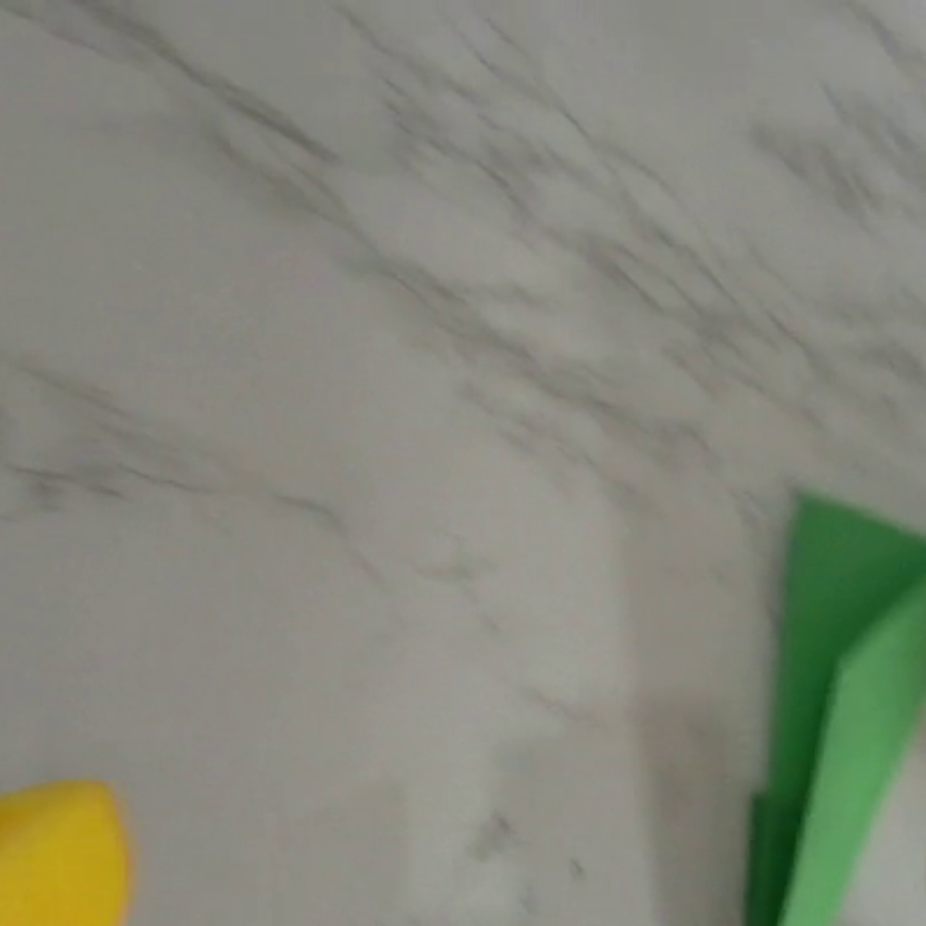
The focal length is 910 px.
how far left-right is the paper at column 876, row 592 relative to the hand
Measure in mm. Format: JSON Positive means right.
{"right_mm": 113}

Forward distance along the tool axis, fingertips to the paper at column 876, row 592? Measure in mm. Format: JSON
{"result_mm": 191}

